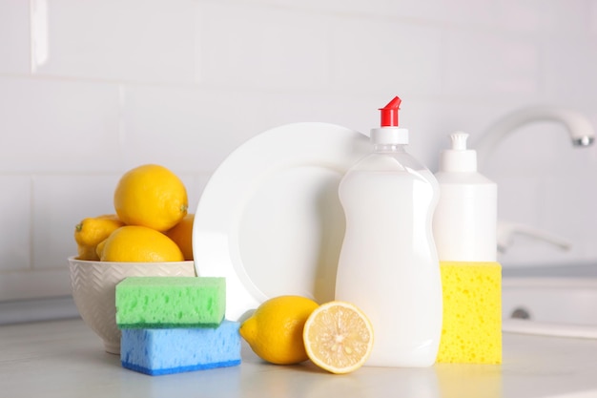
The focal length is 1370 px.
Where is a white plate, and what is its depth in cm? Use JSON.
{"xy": [277, 215], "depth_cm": 131.7}
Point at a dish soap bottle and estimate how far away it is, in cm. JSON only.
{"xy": [393, 249], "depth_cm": 121.1}
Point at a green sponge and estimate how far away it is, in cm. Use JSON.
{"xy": [170, 302], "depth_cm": 115.6}
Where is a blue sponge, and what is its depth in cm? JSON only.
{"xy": [180, 348], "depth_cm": 117.0}
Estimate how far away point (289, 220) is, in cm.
132.0
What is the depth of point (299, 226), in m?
1.319
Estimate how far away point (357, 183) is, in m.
1.230
